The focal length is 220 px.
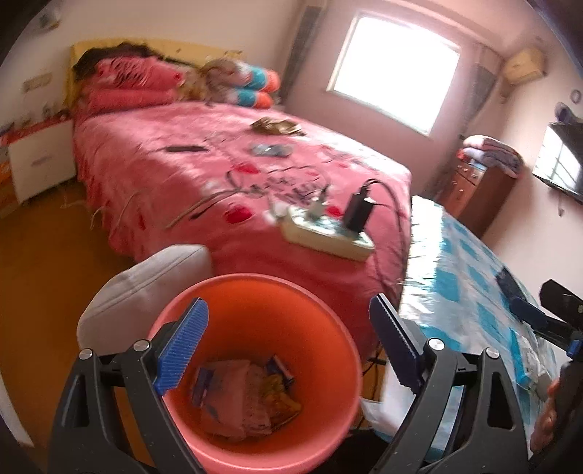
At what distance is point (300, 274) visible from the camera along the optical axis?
32.9cm

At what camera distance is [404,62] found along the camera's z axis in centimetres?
184.1

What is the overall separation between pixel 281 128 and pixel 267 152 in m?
0.390

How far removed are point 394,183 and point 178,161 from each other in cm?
84.7

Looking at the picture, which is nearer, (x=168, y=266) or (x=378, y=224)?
(x=168, y=266)

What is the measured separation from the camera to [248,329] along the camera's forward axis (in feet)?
0.977

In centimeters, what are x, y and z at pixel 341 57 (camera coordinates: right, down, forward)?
(69.0, -233.8, 213.4)

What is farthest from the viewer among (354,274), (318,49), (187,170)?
(318,49)

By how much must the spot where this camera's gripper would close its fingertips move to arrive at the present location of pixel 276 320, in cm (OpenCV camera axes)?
(-1.6, 7.4, 15.2)

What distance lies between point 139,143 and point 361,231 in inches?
27.18

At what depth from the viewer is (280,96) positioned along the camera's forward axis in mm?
2611

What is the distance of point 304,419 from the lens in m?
0.224

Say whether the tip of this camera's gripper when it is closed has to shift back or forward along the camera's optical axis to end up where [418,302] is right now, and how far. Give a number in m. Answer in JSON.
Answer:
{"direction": "forward", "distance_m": 0.066}

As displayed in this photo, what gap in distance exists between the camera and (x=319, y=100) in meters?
2.528

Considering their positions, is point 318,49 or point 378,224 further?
point 318,49

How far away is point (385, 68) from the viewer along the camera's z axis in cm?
201.9

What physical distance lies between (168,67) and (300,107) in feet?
6.784

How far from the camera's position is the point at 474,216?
1303mm

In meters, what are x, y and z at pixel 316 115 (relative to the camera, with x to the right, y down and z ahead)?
(0.378, -1.620, 2.634)

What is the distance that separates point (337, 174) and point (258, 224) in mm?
476

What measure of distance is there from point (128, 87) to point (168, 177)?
1026 millimetres

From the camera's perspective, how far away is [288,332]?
0.290m

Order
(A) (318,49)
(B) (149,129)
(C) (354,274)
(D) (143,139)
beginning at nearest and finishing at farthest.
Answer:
1. (C) (354,274)
2. (D) (143,139)
3. (B) (149,129)
4. (A) (318,49)

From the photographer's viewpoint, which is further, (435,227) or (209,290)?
(435,227)

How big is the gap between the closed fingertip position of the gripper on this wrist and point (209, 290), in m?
0.129

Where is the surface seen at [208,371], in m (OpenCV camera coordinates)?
(-0.126, 0.210, 0.291)

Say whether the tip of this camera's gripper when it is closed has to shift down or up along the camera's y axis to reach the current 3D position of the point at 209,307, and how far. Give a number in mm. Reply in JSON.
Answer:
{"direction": "down", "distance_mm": 45}
